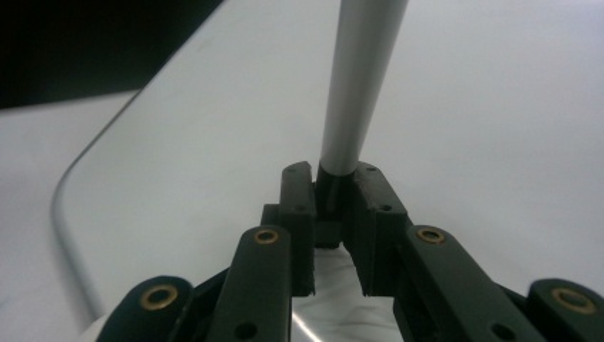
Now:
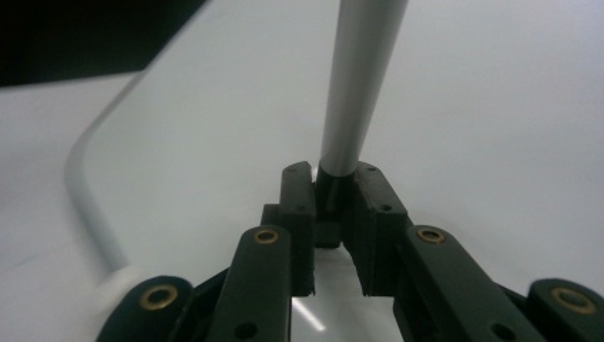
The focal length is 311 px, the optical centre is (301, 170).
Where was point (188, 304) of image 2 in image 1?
on the gripper
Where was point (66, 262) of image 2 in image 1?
[49, 303]
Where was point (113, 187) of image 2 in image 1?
[99, 224]
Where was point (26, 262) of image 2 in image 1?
[6, 304]
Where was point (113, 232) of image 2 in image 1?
[96, 275]
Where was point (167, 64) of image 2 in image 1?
[159, 94]
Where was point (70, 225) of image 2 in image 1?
[57, 260]
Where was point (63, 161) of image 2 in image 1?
[55, 189]
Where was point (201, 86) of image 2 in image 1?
[192, 119]
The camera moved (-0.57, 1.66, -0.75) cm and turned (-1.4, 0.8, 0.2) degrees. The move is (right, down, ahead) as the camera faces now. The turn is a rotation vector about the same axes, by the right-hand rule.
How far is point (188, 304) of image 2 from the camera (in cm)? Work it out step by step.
In image 1: it moves with the camera, so can't triangulate
Depth by eye ≈ 5.6 cm
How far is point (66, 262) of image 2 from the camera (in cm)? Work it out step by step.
In image 1: (49, 303)
Lens distortion: small
Without the rotation = (49, 303) rotated by (1.4, -0.8, -0.2) degrees = (45, 296)
Shift in y = 296 - 262 = 34 px
Pixels from centre = 296 - 170 = 126 px
Depth = (focal length × move down - pixels from centre × move ahead) / shift = (311 × 1.66 - 126 × (-0.75)) / 34 = (516.26 - (-94.5)) / 34 = 610.76 / 34 = 18.0 cm
